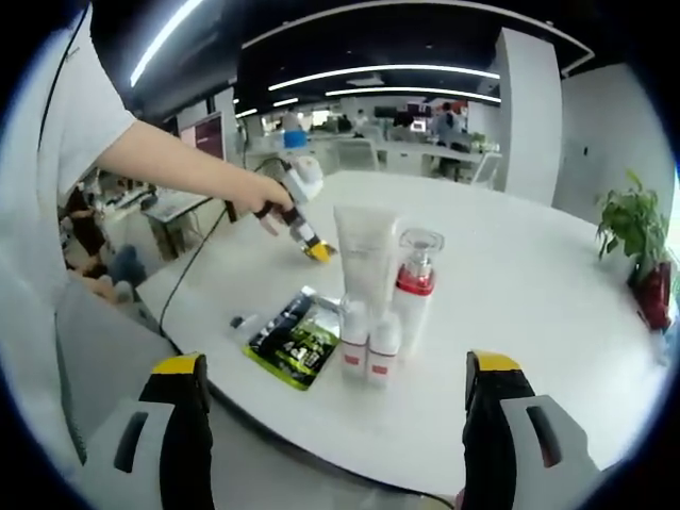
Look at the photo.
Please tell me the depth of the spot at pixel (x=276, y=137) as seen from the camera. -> About 3.068 metres
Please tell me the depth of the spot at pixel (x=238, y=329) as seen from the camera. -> About 0.316 metres
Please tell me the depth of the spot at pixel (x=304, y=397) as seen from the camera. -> About 0.224 metres
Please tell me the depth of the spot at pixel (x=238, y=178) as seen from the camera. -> About 0.327 metres
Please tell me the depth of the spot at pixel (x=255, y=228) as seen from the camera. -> About 0.642 metres
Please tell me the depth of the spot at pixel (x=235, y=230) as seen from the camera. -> About 0.648 metres
